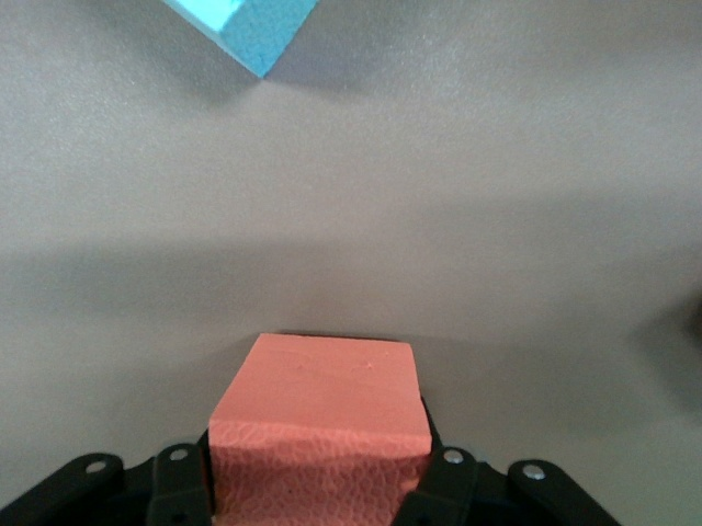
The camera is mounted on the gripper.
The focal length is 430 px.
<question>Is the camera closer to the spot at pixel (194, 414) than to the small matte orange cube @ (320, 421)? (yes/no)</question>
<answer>No</answer>
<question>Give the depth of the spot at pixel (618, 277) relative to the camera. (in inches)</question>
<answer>7.0 in or so.</answer>
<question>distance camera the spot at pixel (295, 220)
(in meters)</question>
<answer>About 0.168 m from the camera.</answer>
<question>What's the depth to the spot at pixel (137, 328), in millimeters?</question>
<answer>Roughly 175 mm from the viewpoint.</answer>
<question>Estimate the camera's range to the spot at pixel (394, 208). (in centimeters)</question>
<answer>That's 16.8 cm.</answer>
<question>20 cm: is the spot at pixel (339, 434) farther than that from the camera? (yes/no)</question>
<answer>No</answer>
